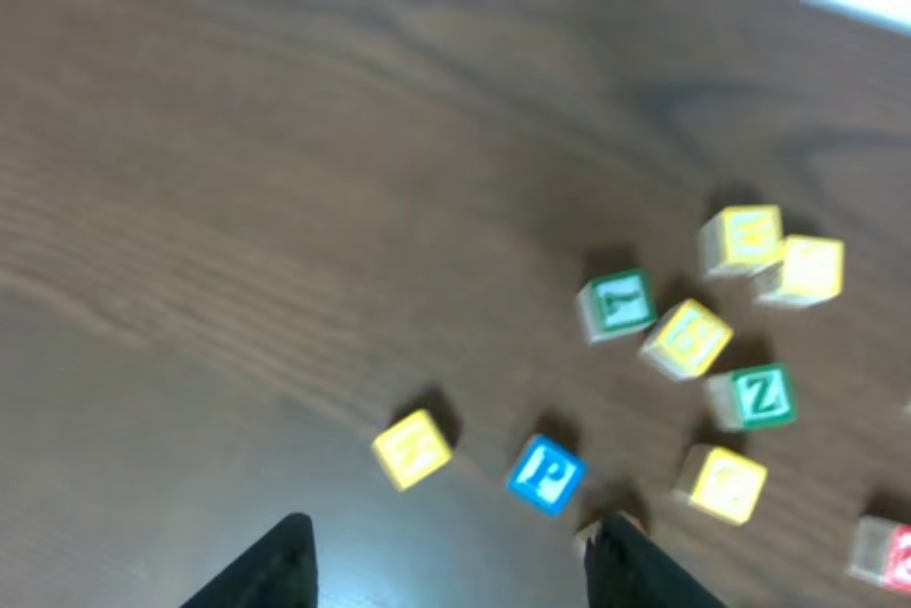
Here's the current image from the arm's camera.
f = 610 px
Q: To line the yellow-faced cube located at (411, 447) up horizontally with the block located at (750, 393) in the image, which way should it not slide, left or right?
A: left
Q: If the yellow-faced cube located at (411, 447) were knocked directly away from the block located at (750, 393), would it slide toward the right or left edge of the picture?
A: left
